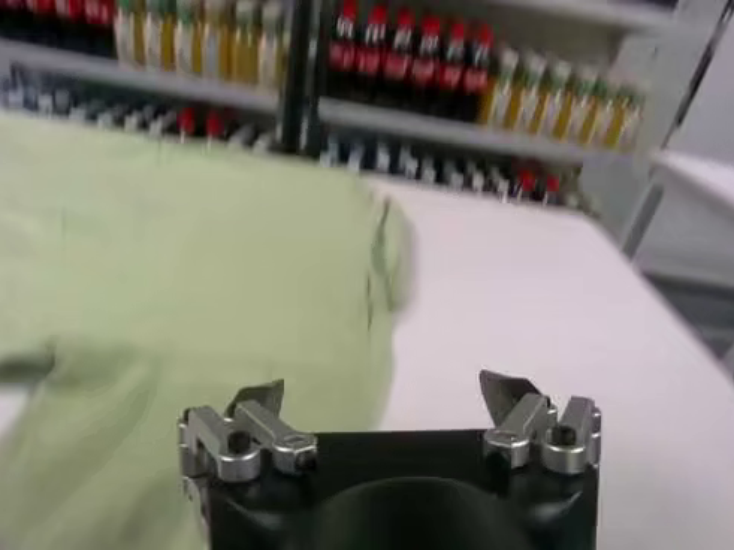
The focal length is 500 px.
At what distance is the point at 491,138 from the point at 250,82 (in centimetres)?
65.2

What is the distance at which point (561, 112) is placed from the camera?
1315 mm

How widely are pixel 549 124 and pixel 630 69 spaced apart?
0.245 metres

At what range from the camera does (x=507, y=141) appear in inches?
52.22

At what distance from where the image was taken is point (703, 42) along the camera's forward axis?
4.087 feet

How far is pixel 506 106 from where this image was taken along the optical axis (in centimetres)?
130.6

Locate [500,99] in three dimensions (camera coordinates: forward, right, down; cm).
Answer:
(129.6, 34.9, -45.9)

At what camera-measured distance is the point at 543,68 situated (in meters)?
1.260

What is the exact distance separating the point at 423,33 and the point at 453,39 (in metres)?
0.076

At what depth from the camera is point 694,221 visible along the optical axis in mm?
2113

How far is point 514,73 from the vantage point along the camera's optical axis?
4.180 ft

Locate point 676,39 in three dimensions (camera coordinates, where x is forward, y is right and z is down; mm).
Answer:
(1251, 790, -600)

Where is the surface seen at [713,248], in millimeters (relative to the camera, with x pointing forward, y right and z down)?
(2155, 1532, -115)

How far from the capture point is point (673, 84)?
1288 mm

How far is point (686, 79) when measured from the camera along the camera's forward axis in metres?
1.297
